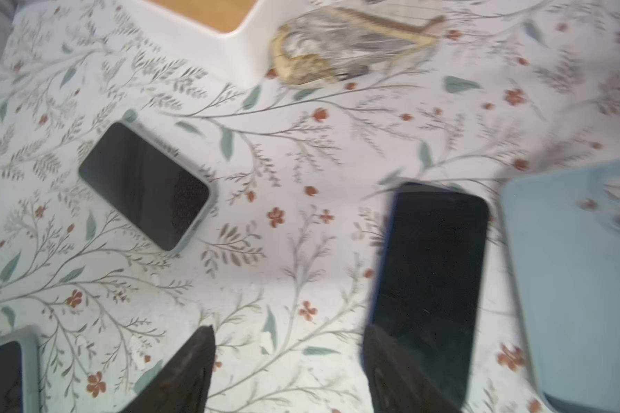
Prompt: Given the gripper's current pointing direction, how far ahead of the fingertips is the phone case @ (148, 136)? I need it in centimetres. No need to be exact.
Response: Looks like 20 cm.

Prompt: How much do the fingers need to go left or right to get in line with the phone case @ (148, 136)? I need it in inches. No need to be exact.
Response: About 6 in to the left.

